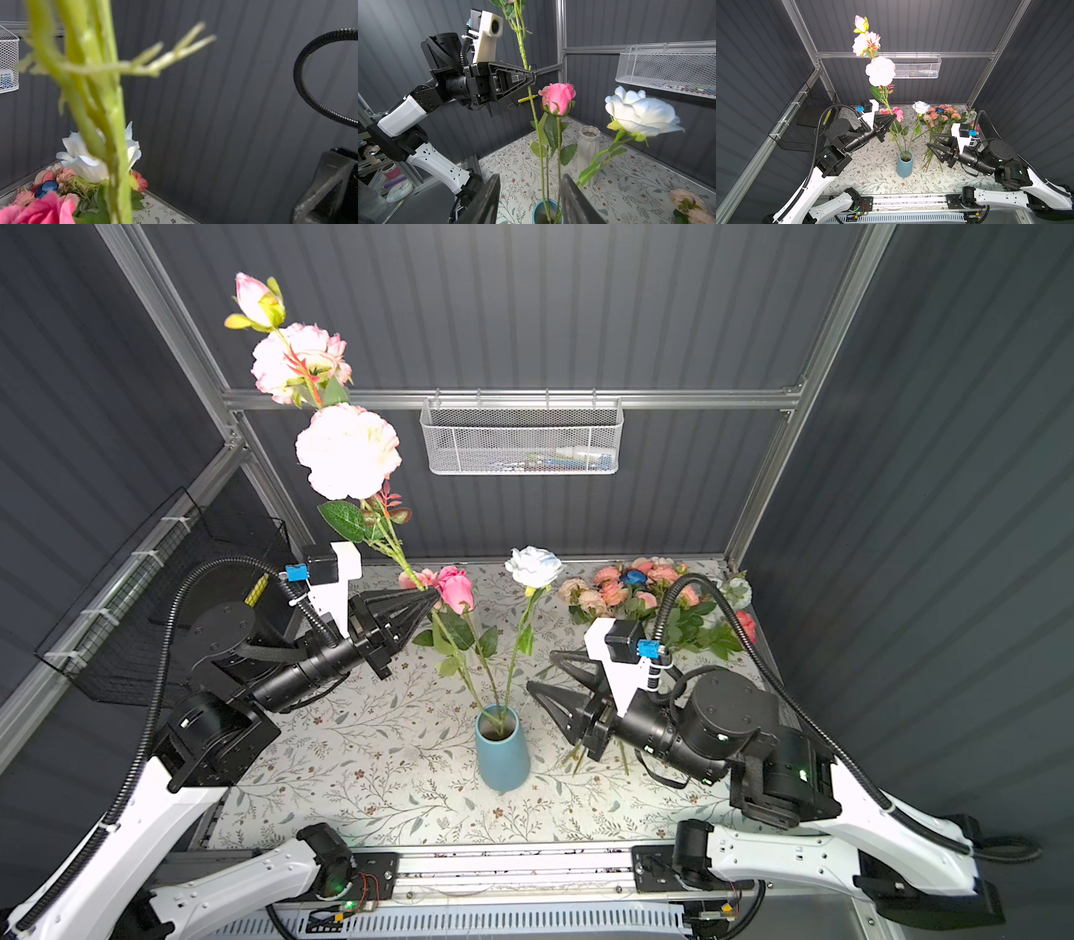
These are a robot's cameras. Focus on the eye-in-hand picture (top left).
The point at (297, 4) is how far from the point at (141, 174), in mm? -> 669 millimeters.
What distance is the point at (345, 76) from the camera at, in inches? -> 26.3 inches.
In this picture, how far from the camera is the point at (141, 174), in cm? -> 95.3 centimeters.
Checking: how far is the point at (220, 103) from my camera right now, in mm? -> 786 millimeters.
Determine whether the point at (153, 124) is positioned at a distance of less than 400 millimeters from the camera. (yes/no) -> No.
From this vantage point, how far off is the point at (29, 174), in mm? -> 808 millimeters.
